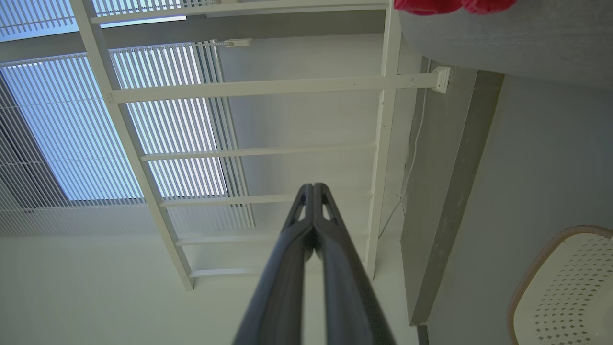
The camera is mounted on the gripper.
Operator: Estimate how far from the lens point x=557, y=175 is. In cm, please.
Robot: The camera is 40.2 centimetres from point x=557, y=175.
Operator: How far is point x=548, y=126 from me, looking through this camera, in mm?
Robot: Close to 410 millimetres.
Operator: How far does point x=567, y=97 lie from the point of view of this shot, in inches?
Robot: The camera is 14.7 inches from point x=567, y=97.
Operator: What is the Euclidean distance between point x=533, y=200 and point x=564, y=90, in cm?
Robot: roughly 21.0 centimetres
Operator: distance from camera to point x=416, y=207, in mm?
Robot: I'd estimate 778 millimetres.
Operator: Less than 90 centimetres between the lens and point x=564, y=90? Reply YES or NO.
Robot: YES.
